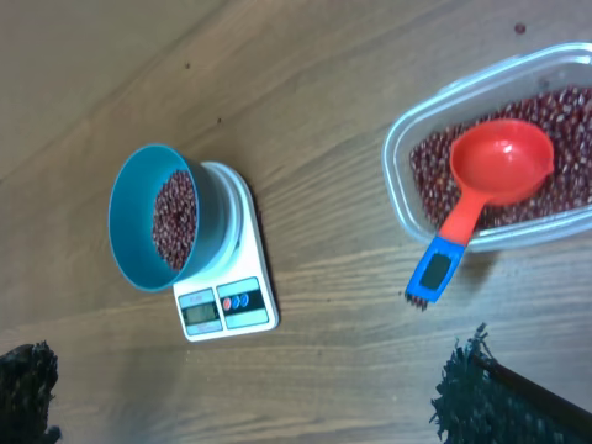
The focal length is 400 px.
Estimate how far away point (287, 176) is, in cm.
46.7
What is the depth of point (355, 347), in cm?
40.4
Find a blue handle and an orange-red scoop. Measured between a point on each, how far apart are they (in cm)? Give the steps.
Blue handle: at (438, 264), depth ≈ 27.7 cm
Orange-red scoop: at (501, 152), depth ≈ 30.4 cm
Offset across the image ≈ 10.3 cm
Depth offset = 30.4 − 27.7 = 2.7 cm
Distance = √(offset across the image² + depth offset²) = √(10.3² + 2.7²) = 10.6 cm
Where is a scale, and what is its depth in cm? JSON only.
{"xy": [225, 295], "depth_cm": 49.1}
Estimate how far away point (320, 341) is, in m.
0.43
